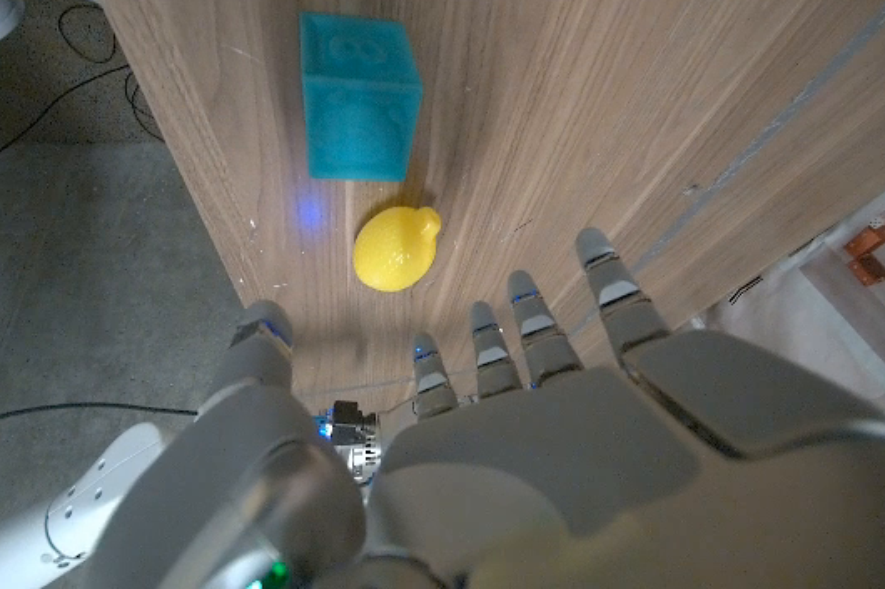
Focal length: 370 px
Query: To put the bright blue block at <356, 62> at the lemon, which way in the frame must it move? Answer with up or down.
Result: down
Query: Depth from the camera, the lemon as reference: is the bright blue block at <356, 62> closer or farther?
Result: closer
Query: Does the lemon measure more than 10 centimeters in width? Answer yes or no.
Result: no
